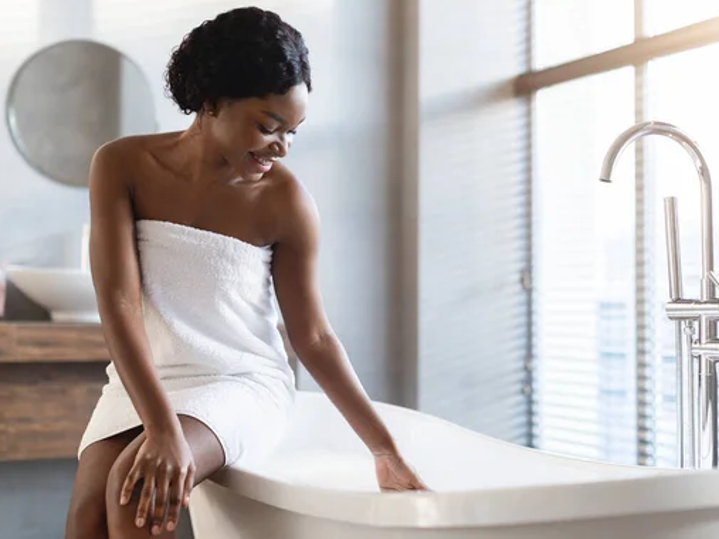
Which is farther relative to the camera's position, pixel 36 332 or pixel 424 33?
pixel 424 33

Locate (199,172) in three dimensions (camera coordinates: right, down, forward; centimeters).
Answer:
(-30, -18, 209)

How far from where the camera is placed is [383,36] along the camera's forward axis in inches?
157

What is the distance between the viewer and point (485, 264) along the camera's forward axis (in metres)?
3.90

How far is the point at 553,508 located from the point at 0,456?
1.92 meters

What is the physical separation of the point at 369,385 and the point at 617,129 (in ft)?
4.05

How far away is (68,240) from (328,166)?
95 centimetres

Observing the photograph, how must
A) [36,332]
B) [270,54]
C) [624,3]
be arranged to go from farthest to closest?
[624,3] → [36,332] → [270,54]

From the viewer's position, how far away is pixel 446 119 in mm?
3884

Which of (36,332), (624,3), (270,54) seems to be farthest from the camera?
(624,3)

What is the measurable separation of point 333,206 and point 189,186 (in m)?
1.81

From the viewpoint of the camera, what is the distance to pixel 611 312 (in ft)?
11.4

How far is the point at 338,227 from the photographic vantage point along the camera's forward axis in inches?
153

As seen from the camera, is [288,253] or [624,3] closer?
[288,253]

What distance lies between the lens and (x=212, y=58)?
6.28 feet

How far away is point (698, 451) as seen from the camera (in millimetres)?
2125

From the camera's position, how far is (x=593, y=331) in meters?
3.56

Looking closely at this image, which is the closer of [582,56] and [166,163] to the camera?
[166,163]

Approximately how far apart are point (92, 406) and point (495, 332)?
151cm

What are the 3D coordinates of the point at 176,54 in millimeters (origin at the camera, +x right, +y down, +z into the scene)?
(-334, -392, 2008)

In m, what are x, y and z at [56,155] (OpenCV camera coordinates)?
(-0.94, -0.35, 3.41)

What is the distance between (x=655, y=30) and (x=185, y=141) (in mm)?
1824

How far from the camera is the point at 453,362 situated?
387 cm
